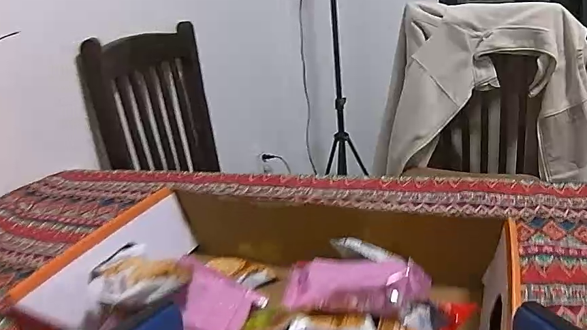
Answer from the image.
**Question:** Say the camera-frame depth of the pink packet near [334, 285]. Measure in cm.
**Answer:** 29.9 centimetres

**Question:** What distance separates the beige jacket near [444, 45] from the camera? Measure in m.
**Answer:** 1.232 metres

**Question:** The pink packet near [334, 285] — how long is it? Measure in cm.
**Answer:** 8.8 centimetres

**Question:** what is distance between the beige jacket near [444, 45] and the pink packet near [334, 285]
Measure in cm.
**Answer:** 105.0 centimetres

